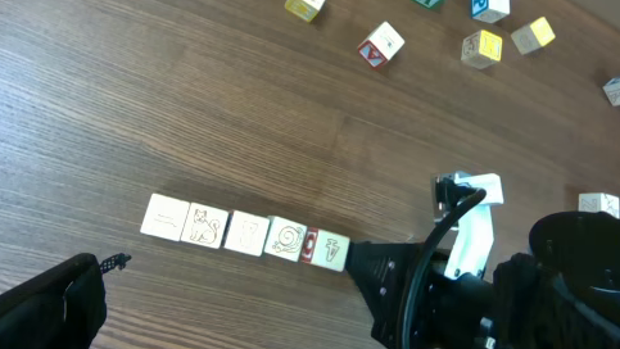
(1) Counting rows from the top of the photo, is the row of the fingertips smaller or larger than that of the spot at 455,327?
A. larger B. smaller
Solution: B.
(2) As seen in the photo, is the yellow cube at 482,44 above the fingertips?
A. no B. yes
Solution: B.
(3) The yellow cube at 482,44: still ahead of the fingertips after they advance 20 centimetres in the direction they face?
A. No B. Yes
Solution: B.
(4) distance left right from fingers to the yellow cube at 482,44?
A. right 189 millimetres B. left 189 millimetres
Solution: A.
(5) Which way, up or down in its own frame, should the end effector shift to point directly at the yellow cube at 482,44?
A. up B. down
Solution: B.
